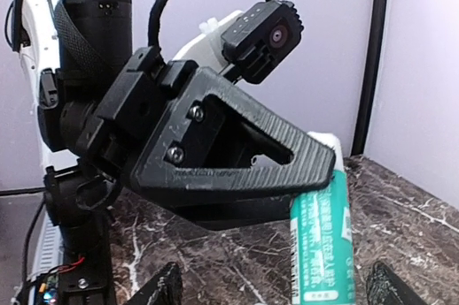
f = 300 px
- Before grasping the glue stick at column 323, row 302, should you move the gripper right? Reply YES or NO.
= YES
